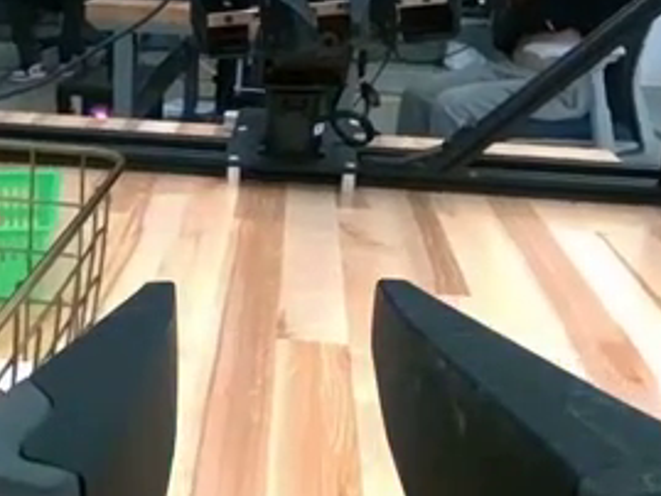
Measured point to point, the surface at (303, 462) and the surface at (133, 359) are 0.326 meters apart.
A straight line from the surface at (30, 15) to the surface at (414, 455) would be 4.518 meters long.
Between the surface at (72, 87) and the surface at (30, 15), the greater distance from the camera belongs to the surface at (30, 15).
